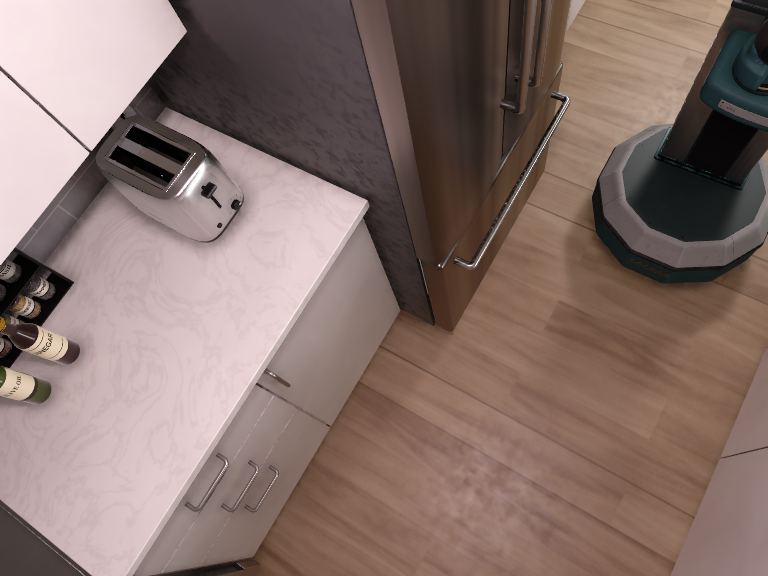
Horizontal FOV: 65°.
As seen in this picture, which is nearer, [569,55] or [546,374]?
[546,374]

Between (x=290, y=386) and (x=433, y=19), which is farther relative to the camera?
(x=290, y=386)

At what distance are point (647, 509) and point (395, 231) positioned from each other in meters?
1.22

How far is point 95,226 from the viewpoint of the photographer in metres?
1.45

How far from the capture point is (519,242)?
7.384ft

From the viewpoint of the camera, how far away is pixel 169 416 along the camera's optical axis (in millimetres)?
1252

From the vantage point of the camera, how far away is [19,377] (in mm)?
1223

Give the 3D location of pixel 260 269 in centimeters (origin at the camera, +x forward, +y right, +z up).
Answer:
(134.1, -27.6, 4.1)

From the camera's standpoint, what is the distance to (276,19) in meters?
0.92

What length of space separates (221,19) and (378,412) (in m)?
1.43

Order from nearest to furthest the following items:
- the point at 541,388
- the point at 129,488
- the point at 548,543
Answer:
the point at 129,488 → the point at 548,543 → the point at 541,388

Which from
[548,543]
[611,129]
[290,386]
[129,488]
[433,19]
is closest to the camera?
[433,19]

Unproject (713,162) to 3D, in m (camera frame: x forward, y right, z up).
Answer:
(1.893, 1.041, 0.396)

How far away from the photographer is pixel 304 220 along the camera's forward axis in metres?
1.37

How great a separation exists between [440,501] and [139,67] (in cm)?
156.0

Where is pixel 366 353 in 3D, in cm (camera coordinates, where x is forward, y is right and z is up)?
(199.2, -5.8, -21.8)

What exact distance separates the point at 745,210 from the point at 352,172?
1.35 m

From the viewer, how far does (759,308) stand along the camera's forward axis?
6.669 ft

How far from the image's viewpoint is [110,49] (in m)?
0.95

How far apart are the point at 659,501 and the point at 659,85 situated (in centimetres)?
158.5

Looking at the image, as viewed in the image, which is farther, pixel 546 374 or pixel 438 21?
pixel 546 374

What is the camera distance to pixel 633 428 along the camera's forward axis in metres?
1.96

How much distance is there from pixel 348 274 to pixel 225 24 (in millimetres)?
688
